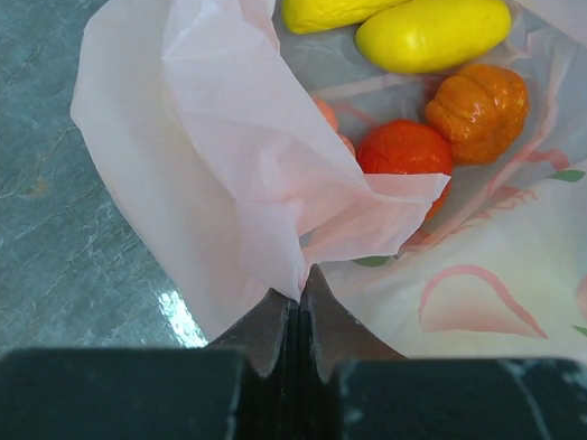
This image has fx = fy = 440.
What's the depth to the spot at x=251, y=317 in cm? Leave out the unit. 9.8
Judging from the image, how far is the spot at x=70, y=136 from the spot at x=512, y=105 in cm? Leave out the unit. 33.5
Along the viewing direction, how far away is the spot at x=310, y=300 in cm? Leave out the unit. 11.0
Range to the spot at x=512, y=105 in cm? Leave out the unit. 31.9
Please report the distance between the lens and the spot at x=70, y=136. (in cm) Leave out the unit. 33.8
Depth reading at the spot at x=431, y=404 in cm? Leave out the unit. 3.1
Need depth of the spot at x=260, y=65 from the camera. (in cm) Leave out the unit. 9.9
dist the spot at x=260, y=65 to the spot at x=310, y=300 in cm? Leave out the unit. 5.7
